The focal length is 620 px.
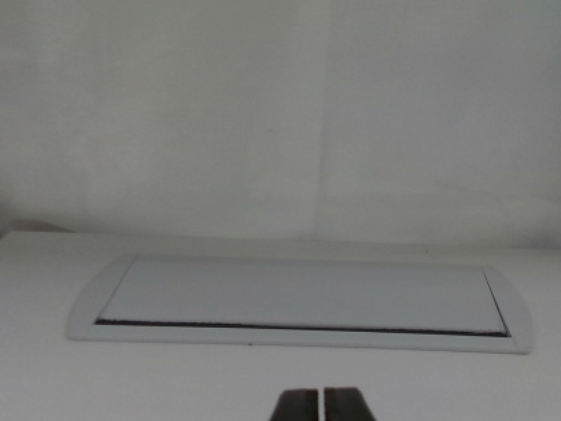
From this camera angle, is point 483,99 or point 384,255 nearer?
point 483,99

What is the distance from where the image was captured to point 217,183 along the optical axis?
560mm

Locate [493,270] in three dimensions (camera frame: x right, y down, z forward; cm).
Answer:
(18.3, 5.2, 52.0)

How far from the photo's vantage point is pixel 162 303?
480mm

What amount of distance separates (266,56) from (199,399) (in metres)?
0.267

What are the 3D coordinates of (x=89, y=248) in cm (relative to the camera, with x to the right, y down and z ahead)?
(-16.4, 3.3, 56.3)

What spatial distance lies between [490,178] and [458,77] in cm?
10.0

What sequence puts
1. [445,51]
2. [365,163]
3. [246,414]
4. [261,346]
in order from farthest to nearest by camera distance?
[365,163], [445,51], [261,346], [246,414]

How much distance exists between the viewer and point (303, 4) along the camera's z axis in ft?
1.562

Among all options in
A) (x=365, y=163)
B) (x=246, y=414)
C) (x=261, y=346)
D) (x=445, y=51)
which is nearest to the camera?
(x=246, y=414)

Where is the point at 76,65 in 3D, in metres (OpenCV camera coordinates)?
(-0.164, -0.118, 0.522)

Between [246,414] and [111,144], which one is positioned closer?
[246,414]

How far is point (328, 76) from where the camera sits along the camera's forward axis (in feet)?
1.647

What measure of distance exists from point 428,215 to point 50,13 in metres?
0.355

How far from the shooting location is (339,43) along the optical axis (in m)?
0.488

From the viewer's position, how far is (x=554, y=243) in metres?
0.563

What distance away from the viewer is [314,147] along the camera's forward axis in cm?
53.4

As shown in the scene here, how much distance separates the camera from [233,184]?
55.9 centimetres

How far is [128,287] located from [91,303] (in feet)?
0.101

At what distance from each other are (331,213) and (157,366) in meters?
0.219

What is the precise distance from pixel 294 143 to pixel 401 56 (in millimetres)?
116

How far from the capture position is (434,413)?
1.201ft
